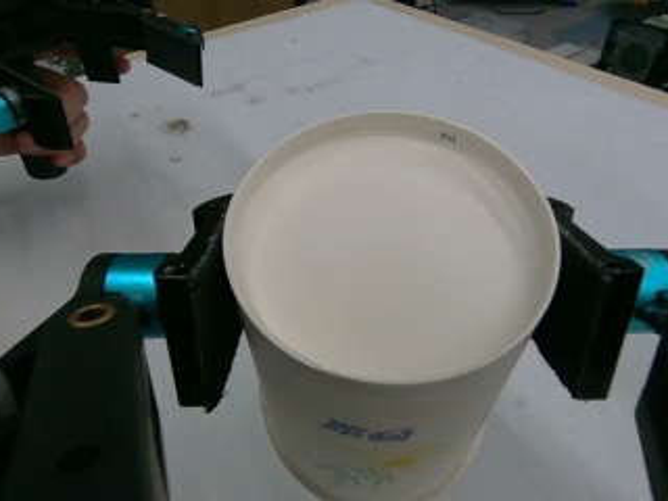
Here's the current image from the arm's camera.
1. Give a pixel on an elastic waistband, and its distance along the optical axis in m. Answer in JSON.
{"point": null, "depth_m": null}
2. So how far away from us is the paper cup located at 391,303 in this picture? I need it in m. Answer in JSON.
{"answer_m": 0.077}
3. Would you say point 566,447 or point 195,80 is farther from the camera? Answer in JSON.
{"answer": "point 195,80"}
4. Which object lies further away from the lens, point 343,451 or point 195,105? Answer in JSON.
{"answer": "point 195,105"}
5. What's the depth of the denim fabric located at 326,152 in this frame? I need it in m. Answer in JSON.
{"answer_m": null}
